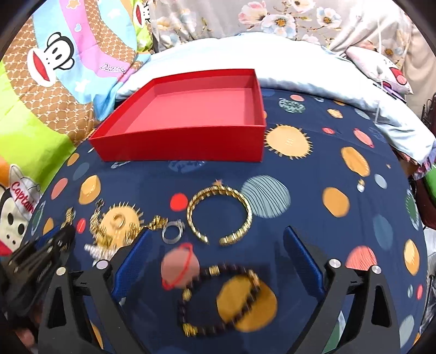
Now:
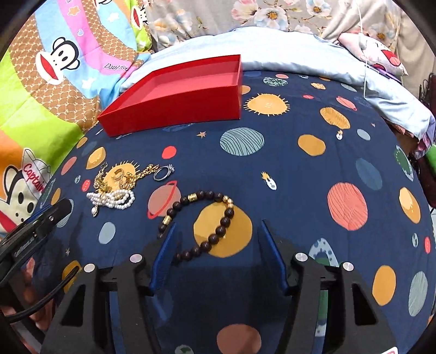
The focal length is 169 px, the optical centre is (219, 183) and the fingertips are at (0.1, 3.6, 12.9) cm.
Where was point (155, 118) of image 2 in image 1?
[160, 150]
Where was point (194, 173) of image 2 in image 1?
[212, 236]
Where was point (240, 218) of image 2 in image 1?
[265, 295]
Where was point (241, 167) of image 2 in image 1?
[266, 233]
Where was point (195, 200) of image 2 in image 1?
[218, 275]
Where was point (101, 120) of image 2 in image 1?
[95, 142]
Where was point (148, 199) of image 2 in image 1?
[160, 263]
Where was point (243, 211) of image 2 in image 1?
[268, 286]
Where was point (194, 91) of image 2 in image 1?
[211, 127]
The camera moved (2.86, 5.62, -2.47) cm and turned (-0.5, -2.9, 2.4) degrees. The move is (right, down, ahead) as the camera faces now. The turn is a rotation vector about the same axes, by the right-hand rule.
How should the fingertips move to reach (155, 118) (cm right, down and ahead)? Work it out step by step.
Match in image 1: (160, 150)
Lens distortion: too large to triangulate
Depth by eye: about 21.9 cm
Right of the camera: about -9.1 cm
Down from the camera: about -9.4 cm
From the fingertips = (right, down, depth) - fingertips = (-9.1, -9.4, 21.9) - (0.1, 3.6, 12.9) = (-9.2, -13.0, 9.0) cm
Between the fingers? no
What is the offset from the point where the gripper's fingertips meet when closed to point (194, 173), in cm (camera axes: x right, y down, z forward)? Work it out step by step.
Match in image 1: (212, 236)
Lens distortion: small
Corrected for the turn = (212, 236) rotated by (0.5, 2.9, -2.4) degrees = (223, 234)
Parallax in y = 234 - 173 = 61 px
Pixels from centre = 234 - 183 = 51 px
Depth = (focal length * move down - pixels from centre * move ahead) / parallax = (169 * 5.62 - 51 * (-2.47)) / 61 = (949.78 - (-125.97)) / 61 = 1075.75 / 61 = 17.6 cm
Right of the camera = (x - centre x) * depth / focal length = (194 - 219) * 17.6 / 169 = -2.6 cm
Down from the camera = (y - centre y) * depth / focal length = (173 - 183) * 17.6 / 169 = -1.0 cm
From the fingertips = (right, down, depth) - fingertips = (-2.6, -1.0, 17.6) - (0.1, 3.6, 12.9) = (-2.7, -4.6, 4.7) cm
Between the fingers? no
